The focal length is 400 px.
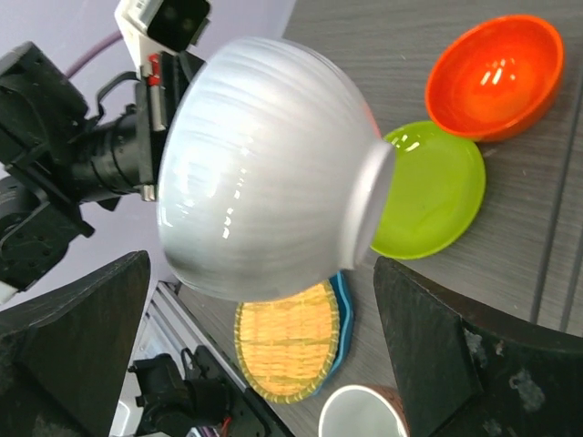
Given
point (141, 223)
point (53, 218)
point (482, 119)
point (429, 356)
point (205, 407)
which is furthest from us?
point (141, 223)

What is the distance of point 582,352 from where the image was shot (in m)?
0.06

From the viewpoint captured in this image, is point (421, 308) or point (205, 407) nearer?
point (421, 308)

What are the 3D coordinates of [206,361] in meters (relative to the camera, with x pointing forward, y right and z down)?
(0.609, -0.135, 0.225)

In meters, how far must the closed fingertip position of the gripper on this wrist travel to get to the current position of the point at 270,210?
0.03

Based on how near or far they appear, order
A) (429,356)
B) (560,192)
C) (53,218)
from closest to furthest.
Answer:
(429,356) → (53,218) → (560,192)

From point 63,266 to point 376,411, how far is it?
1.911ft

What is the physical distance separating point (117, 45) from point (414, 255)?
547mm

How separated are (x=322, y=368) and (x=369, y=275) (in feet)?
0.38

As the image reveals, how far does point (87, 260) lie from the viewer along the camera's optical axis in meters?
0.69

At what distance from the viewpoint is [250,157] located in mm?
130

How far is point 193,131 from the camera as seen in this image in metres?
0.13

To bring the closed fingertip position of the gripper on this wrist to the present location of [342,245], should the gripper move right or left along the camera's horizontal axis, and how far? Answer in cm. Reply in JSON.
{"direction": "right", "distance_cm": 3.2}

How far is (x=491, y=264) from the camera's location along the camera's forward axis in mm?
367

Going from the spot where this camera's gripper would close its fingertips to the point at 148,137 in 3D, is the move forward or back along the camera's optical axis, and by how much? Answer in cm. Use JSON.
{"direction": "forward", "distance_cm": 8.6}

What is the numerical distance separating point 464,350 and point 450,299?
2.0 centimetres

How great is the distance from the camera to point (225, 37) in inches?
28.10

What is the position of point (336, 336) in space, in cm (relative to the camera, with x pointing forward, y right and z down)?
(42.5, 4.7, 12.6)

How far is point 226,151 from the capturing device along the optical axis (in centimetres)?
13.0

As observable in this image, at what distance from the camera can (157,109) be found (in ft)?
0.78

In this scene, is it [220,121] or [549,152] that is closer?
[220,121]

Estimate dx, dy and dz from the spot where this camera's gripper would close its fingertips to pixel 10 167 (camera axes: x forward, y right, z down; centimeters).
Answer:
(10.4, -17.8, -5.2)

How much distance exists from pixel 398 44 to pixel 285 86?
43.6 centimetres

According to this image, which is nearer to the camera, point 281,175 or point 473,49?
point 281,175

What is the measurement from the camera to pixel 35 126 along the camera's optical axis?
0.25 meters

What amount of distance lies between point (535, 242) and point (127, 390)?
45.4 cm

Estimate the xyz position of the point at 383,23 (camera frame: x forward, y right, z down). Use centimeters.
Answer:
(53.8, 12.2, -26.4)
